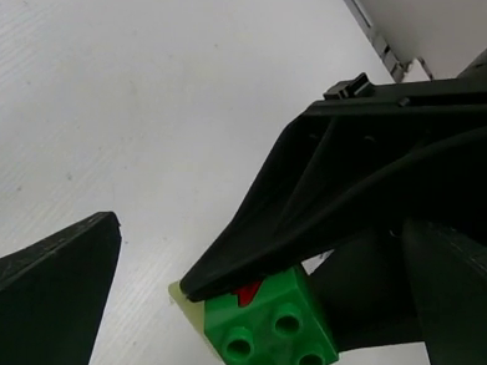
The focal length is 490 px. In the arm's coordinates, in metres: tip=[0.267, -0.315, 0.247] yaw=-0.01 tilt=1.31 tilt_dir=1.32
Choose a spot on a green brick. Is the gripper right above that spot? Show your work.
Green brick: pixel (274, 341)
Where the gripper would land: (24, 281)
Error right in the image ≈ 0.009 m
Error up in the image ≈ -0.035 m
Image right, in the arm's axes = (cos(yaw), sin(yaw)) = (cos(-0.01), sin(-0.01)) = (1.000, -0.010)
Image up, in the arm's axes = (-sin(yaw), cos(yaw)) = (0.010, 1.000)
Move = error right × image right + error up × image up = 0.009 × (1.000, -0.010) + (-0.035) × (0.010, 1.000) = (0.009, -0.035) m
Target = tip + move = (0.267, -0.315) + (0.009, -0.035) = (0.276, -0.350) m
Length of the move = √(0.009² + (-0.035)²) = 0.036 m
Lined up (within 0.02 m)? 0.036 ≥ 0.02, so no
